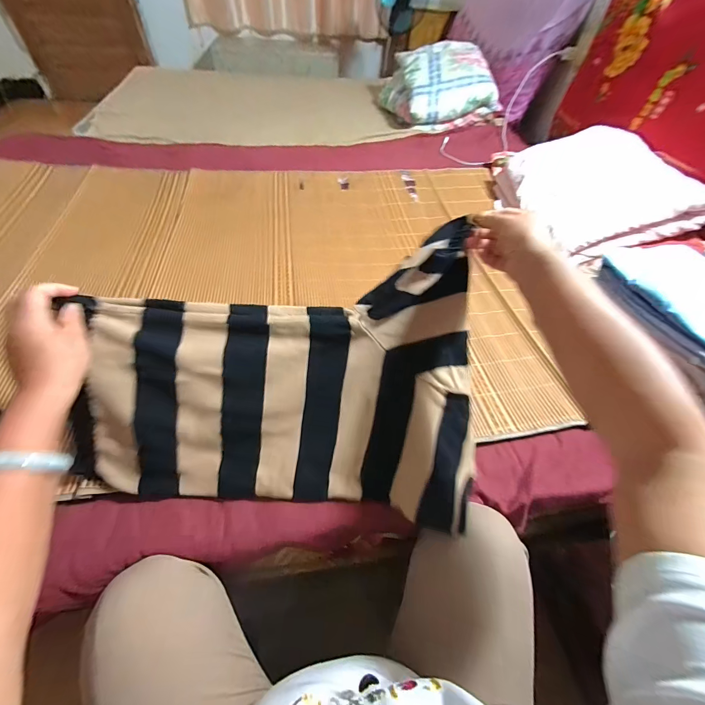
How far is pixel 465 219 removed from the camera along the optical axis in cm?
46.3

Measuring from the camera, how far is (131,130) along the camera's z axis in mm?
1140

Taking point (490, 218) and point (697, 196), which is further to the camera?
point (697, 196)

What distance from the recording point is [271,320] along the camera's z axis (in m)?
0.424

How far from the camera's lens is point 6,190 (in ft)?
2.539

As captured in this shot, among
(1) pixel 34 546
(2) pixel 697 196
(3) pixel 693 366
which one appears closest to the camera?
(1) pixel 34 546

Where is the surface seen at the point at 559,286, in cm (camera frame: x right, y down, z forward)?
(22.0, -7.0, 33.5)

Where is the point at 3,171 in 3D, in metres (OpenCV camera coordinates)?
(-0.904, -0.471, 0.816)

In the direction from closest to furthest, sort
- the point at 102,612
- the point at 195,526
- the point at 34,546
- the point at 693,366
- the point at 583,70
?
the point at 34,546
the point at 102,612
the point at 195,526
the point at 693,366
the point at 583,70

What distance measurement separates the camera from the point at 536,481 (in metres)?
0.483

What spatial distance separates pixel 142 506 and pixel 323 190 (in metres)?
0.947

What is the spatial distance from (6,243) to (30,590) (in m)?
0.793

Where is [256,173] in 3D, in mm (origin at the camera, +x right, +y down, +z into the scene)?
(-309, -577, 1015)

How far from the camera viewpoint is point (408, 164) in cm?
119.9

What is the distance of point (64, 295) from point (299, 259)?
49.5cm

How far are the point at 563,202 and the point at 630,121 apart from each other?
366mm

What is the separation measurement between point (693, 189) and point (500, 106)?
924 mm

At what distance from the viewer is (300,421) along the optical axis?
0.451 m

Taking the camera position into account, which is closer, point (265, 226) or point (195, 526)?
point (195, 526)

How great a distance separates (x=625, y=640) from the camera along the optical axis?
19.7cm

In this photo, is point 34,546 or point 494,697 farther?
point 494,697

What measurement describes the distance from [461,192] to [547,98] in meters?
0.816

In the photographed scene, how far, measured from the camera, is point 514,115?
137.1 centimetres
